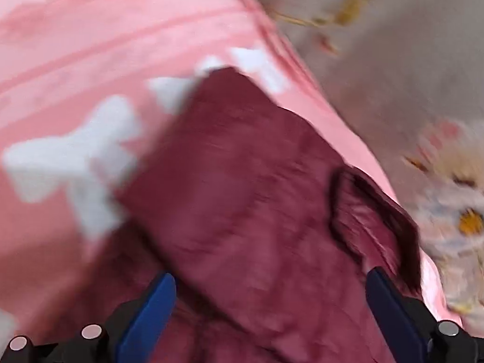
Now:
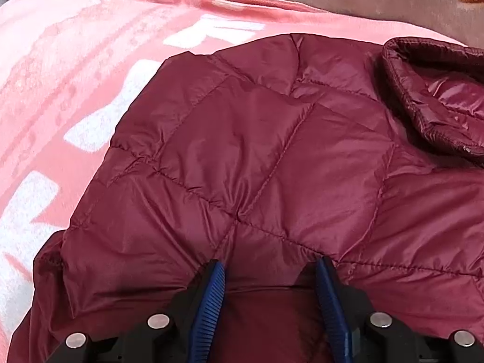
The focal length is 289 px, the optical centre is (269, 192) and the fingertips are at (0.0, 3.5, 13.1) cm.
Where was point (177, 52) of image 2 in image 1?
[237, 70]
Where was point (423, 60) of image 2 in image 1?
[359, 186]
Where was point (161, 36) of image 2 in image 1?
[232, 42]
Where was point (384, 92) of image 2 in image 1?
[330, 192]
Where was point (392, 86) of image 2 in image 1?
[336, 192]
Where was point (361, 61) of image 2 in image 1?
[331, 166]
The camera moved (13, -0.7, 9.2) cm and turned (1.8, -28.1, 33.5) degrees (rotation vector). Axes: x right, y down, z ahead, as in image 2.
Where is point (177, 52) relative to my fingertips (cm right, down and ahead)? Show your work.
Match in image 1: (237, 70)
Lens distortion: large, but it has little effect on this depth
With the camera's turn undone = (237, 70) rotated by (-1.8, 28.1, -33.5) degrees = (313, 76)
Parallax in x = 313 - 177 = 136 px
Pixels from centre = 313 - 269 = 44 px
Depth = (focal length * move right - pixels from centre * move ahead) / parallax = (289 * 13 - 44 * 9.2) / 136 = (3757 - 404.8) / 136 = 3352.2 / 136 = 24.6 cm
Right of the camera: about -8.9 cm
Down from the camera: about -13.5 cm
Offset = (right, down, depth) - fingertips = (-8.9, -13.5, 24.6) - (0.0, 3.5, 13.1) = (-8.9, -17.0, 11.5) cm
Would closing now pinch that exact spot? no
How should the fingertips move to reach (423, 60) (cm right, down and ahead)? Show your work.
Match in image 1: (359, 186)
Lens distortion: too large to triangulate
Depth: about 18.8 cm
Right of the camera: about 12.2 cm
Down from the camera: about -10.4 cm
Offset = (right, down, depth) - fingertips = (12.2, -10.4, 18.8) - (0.0, 3.5, 13.1) = (12.2, -13.9, 5.7) cm
Would closing now pinch that exact spot? no
